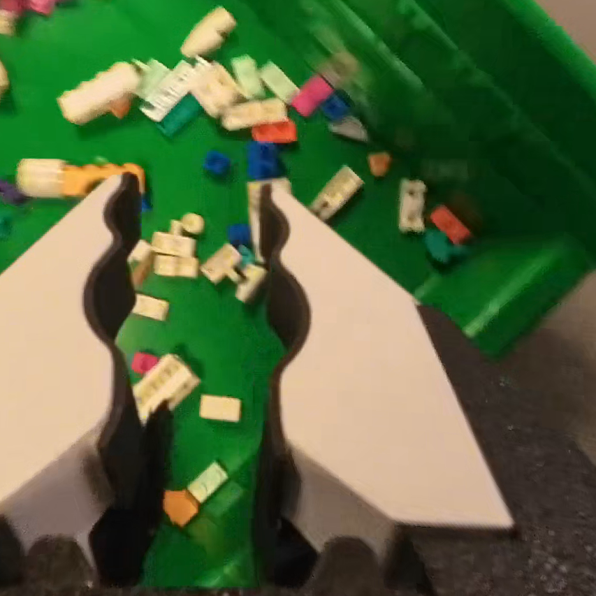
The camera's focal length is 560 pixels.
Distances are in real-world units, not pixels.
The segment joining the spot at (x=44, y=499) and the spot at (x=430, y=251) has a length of 19.7 centimeters.
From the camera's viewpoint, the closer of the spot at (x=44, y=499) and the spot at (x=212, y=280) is the spot at (x=44, y=499).
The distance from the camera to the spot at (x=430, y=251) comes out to 23.8 centimeters.
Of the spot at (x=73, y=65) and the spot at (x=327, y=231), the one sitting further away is the spot at (x=73, y=65).
